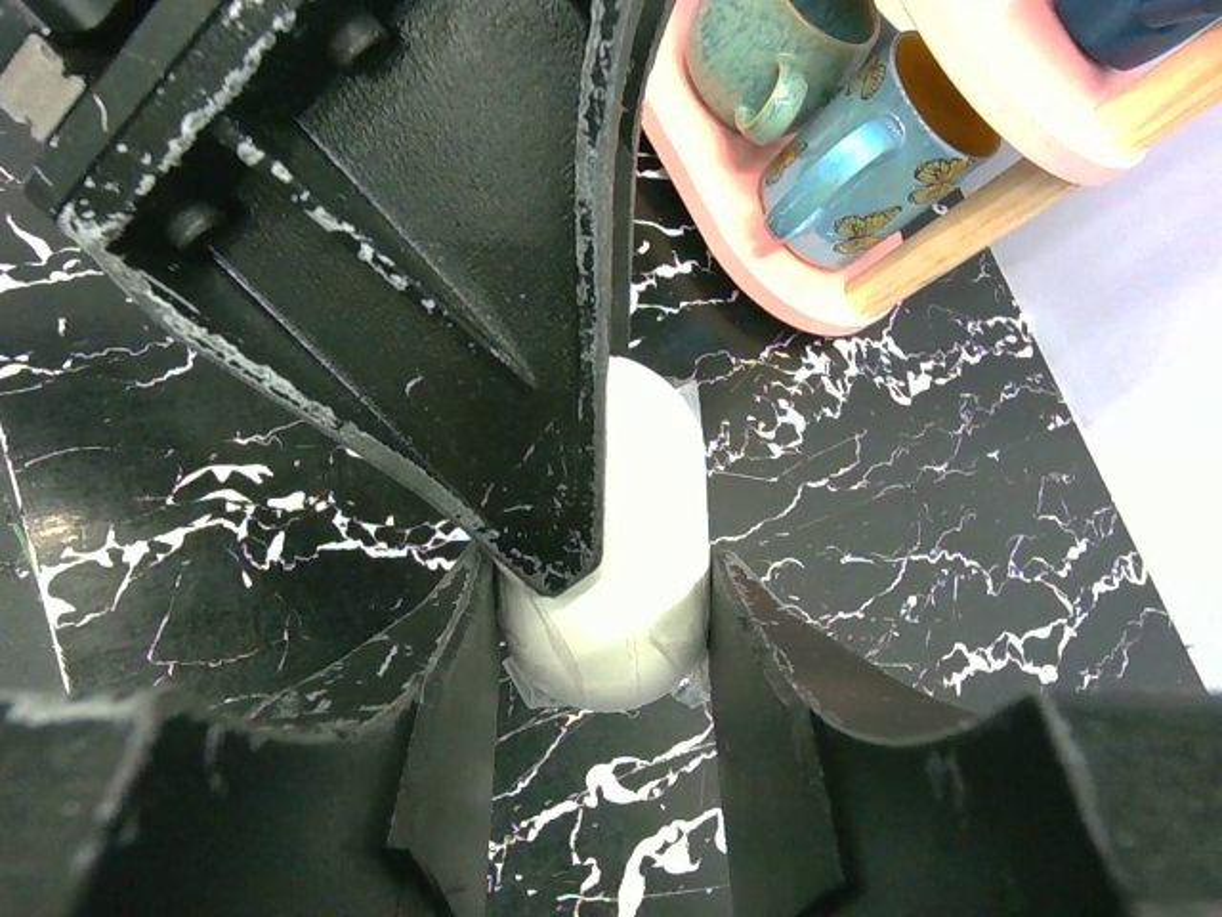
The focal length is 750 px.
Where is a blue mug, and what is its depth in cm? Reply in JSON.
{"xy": [898, 142], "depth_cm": 38.1}
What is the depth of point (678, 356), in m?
0.44
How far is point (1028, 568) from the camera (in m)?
0.54
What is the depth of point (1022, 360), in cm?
62.3
